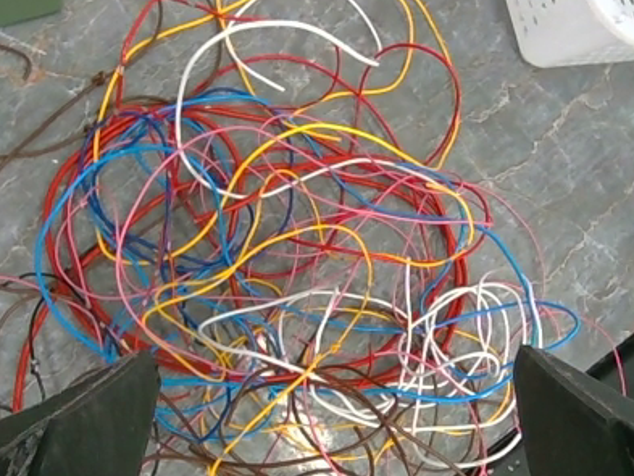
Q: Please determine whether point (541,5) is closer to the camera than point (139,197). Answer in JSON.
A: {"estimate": false}
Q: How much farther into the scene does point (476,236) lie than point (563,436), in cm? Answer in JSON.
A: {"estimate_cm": 27.9}
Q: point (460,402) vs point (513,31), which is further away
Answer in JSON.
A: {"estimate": "point (513,31)"}
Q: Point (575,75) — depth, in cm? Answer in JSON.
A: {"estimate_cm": 44.9}
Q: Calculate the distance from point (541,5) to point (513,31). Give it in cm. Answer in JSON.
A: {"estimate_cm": 5.7}
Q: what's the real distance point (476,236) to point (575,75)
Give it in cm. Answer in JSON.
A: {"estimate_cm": 15.3}
